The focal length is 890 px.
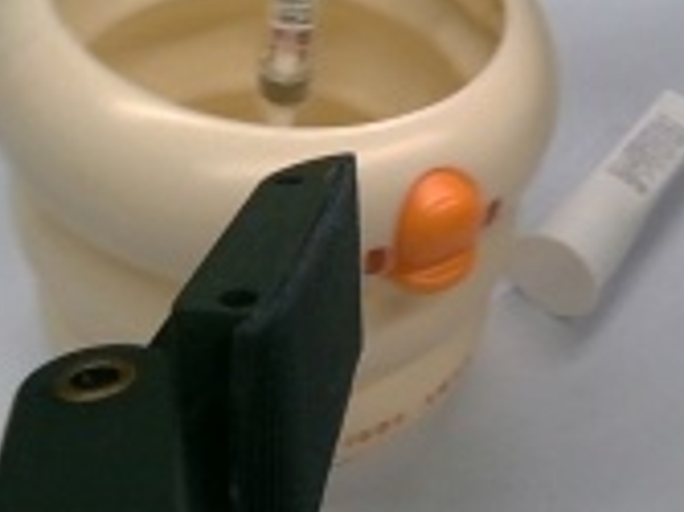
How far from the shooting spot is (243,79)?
0.218 metres

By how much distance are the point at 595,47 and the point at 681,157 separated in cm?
7.8

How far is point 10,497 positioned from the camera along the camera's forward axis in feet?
0.214

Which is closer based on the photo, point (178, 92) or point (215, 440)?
point (215, 440)

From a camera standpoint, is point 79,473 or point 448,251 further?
point 448,251

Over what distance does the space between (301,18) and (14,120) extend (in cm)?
6.4

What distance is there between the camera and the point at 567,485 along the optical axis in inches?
8.22

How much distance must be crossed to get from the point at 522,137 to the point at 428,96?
2.41 inches

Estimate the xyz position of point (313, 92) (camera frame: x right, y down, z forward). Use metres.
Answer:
(-0.006, -0.040, 0.218)

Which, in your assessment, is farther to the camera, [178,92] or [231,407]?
[178,92]

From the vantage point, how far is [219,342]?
0.256 ft

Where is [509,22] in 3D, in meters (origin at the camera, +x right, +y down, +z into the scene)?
(0.030, -0.042, 0.157)

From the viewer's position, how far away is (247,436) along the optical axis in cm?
7.8

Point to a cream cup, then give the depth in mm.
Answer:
[149,112], 137 mm

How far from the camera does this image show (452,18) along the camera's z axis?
7.63 inches

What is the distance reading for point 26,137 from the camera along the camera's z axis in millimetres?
148

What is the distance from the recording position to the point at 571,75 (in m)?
0.303

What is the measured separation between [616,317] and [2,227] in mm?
163

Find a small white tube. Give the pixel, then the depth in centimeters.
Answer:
(616, 202), 23.5 centimeters
